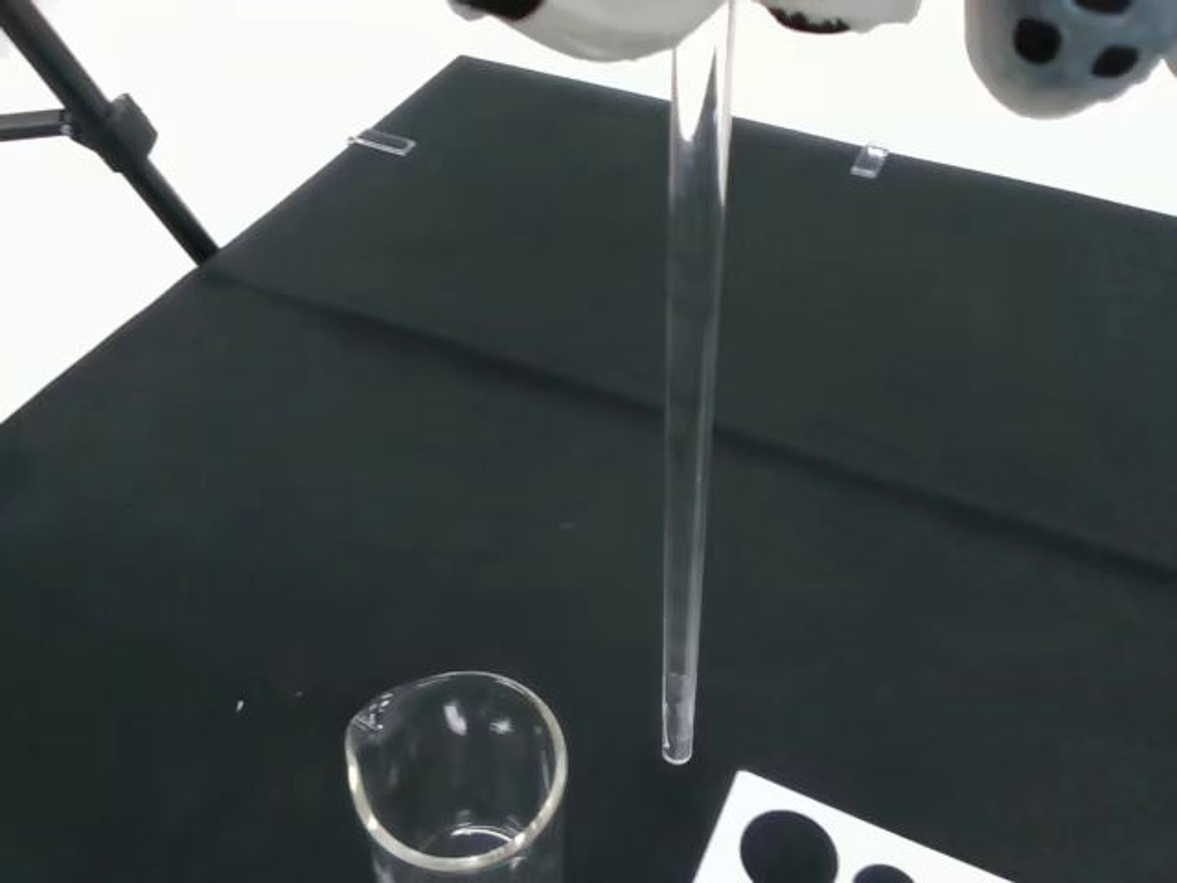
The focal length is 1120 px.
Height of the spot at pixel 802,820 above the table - 7.8cm
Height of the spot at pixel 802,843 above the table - 7.5cm
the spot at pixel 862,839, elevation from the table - 7.9cm
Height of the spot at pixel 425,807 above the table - 3.9cm
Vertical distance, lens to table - 41.6cm
